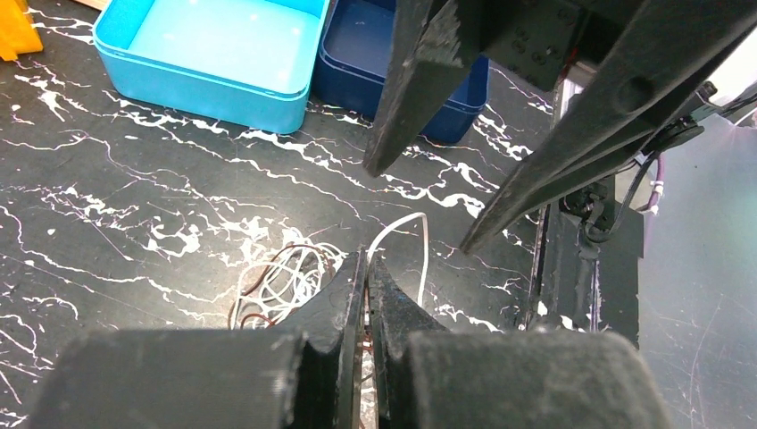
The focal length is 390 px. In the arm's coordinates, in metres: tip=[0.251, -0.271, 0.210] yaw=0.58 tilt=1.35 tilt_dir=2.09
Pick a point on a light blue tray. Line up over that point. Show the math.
Light blue tray: at (212, 58)
Where the gripper would land: (305, 342)
Gap right in the image ≈ -0.122 m
Gap up in the image ≈ 0.281 m
Image right, in the arm's axes = (cos(yaw), sin(yaw)) = (cos(0.58), sin(0.58)) = (0.836, 0.548)
Image up, in the arm's axes = (-sin(yaw), cos(yaw)) = (-0.548, 0.836)
Move = gap right × image right + gap up × image up = -0.122 × (0.836, 0.548) + 0.281 × (-0.548, 0.836) = (-0.256, 0.168) m
New position = tip + move = (0.251, -0.271) + (-0.256, 0.168) = (-0.005, -0.103) m
Distance to move = √((-0.256)² + 0.168²) = 0.306 m
Lined up before moving (within 0.02 m)? 0.306 ≥ 0.02, so no
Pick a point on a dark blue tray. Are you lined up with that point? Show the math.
Dark blue tray: at (355, 44)
Where the gripper would land: (305, 342)
Gap right in the image ≈ 0.032 m
Gap up in the image ≈ 0.348 m
Image right, in the arm's axes = (cos(yaw), sin(yaw)) = (cos(0.58), sin(0.58)) = (0.836, 0.548)
Image up, in the arm's axes = (-sin(yaw), cos(yaw)) = (-0.548, 0.836)
Move = gap right × image right + gap up × image up = 0.032 × (0.836, 0.548) + 0.348 × (-0.548, 0.836) = (-0.164, 0.308) m
New position = tip + move = (0.251, -0.271) + (-0.164, 0.308) = (0.087, 0.037) m
Distance to move = √((-0.164)² + 0.308²) = 0.349 m
Lined up (within 0.02 m)? 0.349 ≥ 0.02, so no
